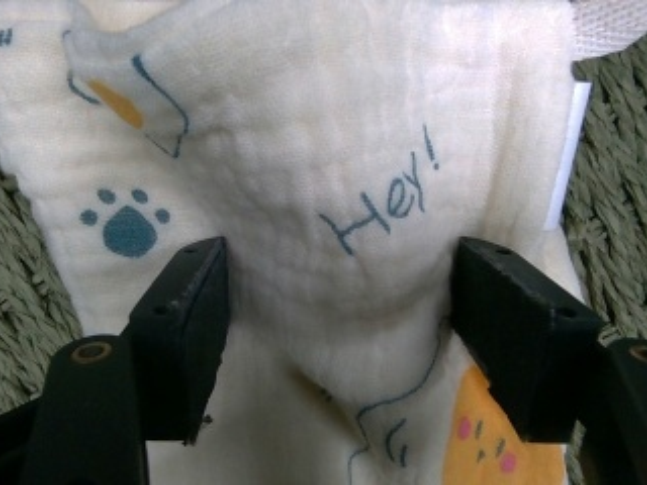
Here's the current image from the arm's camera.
From the camera's viewpoint, the closer of pixel 611,53 and pixel 57,130 is pixel 57,130.
From pixel 57,130 to pixel 259,435 it is 8.0 cm.
The camera is separated from pixel 231,160 by 8.5 cm.
